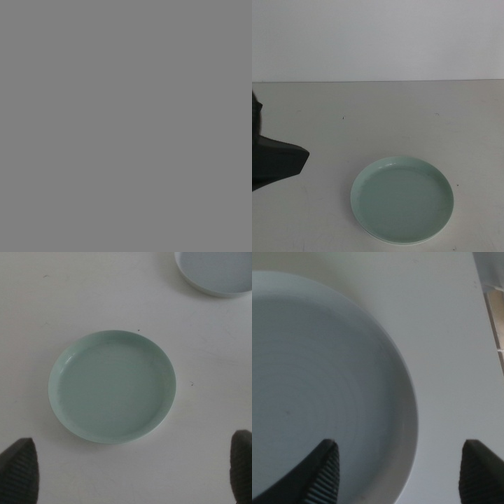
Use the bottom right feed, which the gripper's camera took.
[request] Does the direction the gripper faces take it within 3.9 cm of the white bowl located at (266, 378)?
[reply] no
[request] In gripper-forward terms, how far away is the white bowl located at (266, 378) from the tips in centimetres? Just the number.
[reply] 9.9
